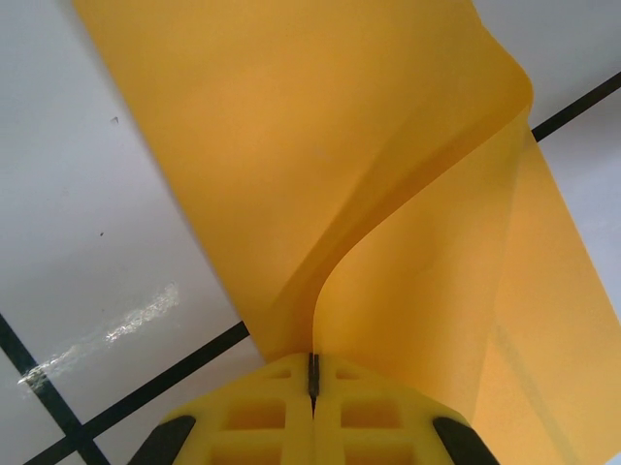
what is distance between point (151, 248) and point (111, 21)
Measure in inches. 2.1
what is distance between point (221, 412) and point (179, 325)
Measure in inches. 1.2
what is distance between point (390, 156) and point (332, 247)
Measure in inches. 1.1
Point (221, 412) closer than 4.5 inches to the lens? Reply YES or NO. YES
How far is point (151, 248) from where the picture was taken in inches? 3.5
